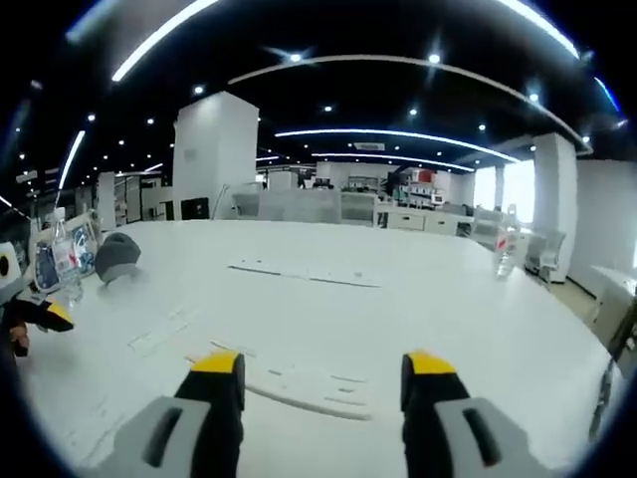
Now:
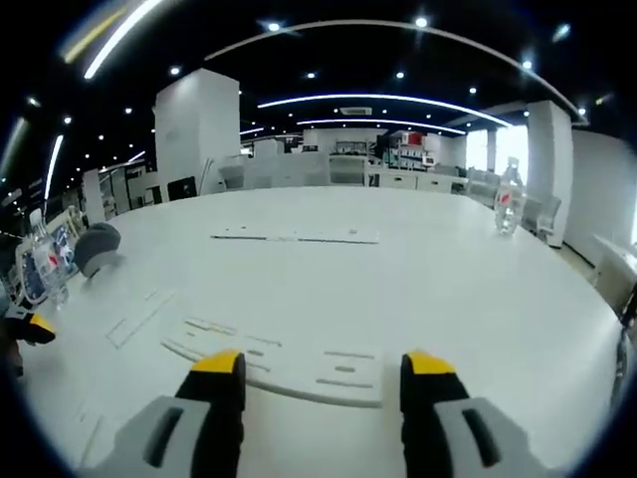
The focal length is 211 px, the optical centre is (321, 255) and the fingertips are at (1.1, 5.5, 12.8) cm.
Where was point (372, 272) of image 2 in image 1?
[374, 312]
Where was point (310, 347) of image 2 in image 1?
[316, 369]
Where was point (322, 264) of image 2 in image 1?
[331, 303]
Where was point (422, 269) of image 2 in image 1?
[419, 311]
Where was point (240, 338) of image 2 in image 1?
[259, 359]
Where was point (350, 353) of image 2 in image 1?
[350, 378]
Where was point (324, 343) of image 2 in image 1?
[330, 369]
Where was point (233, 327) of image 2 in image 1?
[253, 350]
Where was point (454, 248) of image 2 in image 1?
[451, 292]
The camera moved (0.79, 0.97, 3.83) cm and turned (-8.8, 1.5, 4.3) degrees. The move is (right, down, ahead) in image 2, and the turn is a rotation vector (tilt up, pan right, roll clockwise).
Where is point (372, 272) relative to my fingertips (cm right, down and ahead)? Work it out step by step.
In image 1: (374, 312)
Lens distortion: small
Without the rotation = (374, 312) rotated by (8.8, -1.5, -4.3) degrees = (370, 274)
Shift in x = 370 − 372 = -2 px, too small to triangulate
Depth ≈ 23.4 cm
Right of the camera ≈ 5.8 cm
Down from the camera ≈ 2.0 cm
Offset = (right, down, depth) − fingertips = (5.8, 2.0, 23.4) − (1.1, 5.5, 12.8) = (4.7, -3.5, 10.6) cm
Would the fingertips close on that exact spot? no
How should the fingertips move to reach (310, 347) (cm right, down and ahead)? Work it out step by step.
In image 1: (316, 369)
Lens distortion: too large to triangulate
Depth ≈ 14.1 cm
Right of the camera ≈ -0.8 cm
Down from the camera ≈ 6.6 cm
Offset = (right, down, depth) − fingertips = (-0.8, 6.6, 14.1) − (1.1, 5.5, 12.8) = (-1.9, 1.1, 1.3) cm
Would the fingertips close on that exact spot? maybe
